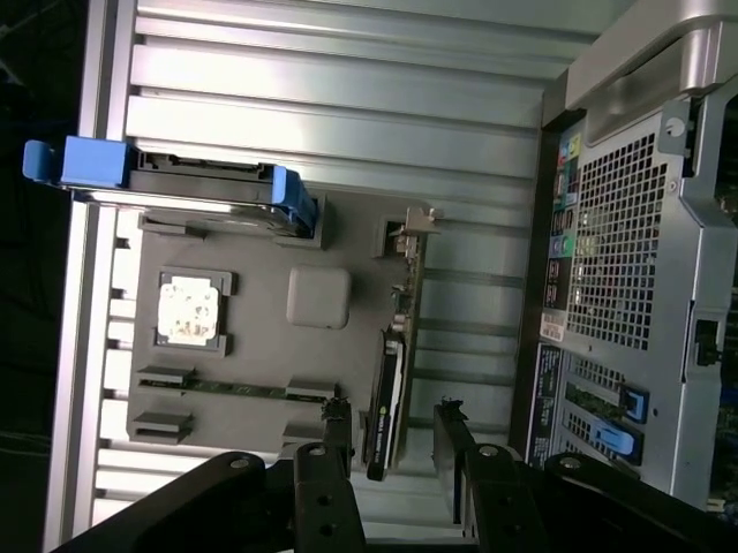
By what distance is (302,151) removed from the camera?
356 mm

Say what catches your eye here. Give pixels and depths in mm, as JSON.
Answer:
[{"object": "narrow green memory stick", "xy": [231, 391], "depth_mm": 335}, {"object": "gpu", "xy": [391, 375], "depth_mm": 278}, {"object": "processor chip", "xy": [188, 308], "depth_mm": 336}, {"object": "holder", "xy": [254, 249], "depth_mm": 351}]

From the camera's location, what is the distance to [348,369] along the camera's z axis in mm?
355

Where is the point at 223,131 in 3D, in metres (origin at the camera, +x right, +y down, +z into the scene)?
(-0.114, -0.118, 0.355)

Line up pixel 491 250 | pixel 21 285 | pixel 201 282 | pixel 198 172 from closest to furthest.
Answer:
pixel 198 172
pixel 201 282
pixel 491 250
pixel 21 285

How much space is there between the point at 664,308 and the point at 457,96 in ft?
0.743

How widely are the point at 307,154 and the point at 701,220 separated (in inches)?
10.30

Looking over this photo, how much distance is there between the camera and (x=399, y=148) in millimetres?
356

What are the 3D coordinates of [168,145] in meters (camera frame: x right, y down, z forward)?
(-0.157, -0.108, 0.357)

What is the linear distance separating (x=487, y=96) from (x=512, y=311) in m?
0.171

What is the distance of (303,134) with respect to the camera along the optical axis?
0.355 metres

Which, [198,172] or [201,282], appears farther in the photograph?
[201,282]

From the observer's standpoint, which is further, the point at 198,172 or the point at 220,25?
the point at 220,25

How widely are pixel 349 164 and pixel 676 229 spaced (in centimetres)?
22.7

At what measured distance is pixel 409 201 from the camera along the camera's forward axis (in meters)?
0.353

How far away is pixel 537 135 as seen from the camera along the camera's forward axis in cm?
34.7

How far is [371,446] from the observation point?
11.15 inches

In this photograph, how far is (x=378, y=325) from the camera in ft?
1.163
